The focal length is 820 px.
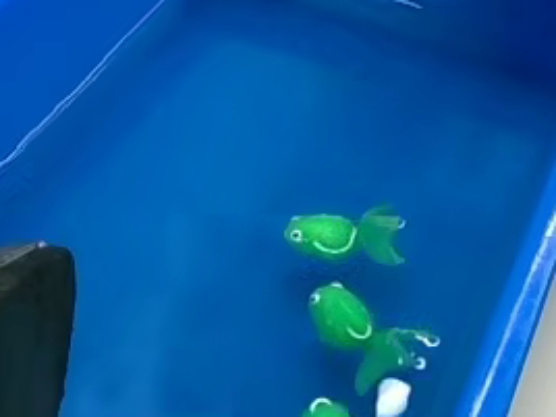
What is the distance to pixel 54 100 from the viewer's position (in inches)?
11.25

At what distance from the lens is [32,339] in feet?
0.268

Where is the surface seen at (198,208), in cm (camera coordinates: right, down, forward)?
(-2.7, 0.0, 27.5)

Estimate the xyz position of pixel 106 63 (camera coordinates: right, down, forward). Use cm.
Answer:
(-6.3, -5.2, 30.8)

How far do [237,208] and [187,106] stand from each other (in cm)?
5.8

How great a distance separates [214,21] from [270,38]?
0.025m

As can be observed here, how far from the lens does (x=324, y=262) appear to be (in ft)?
0.847

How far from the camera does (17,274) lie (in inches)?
3.09

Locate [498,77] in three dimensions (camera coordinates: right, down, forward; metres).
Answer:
(0.089, -0.052, 0.333)

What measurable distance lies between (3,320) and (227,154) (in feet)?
0.741

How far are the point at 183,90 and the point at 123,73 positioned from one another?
0.076ft

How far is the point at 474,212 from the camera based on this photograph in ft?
0.913

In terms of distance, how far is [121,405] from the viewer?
22.1 cm

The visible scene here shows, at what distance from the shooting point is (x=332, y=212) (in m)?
0.274

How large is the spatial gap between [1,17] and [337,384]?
0.147 m

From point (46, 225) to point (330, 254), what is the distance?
92 millimetres

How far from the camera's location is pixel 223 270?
0.840ft

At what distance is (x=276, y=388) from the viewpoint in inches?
8.89
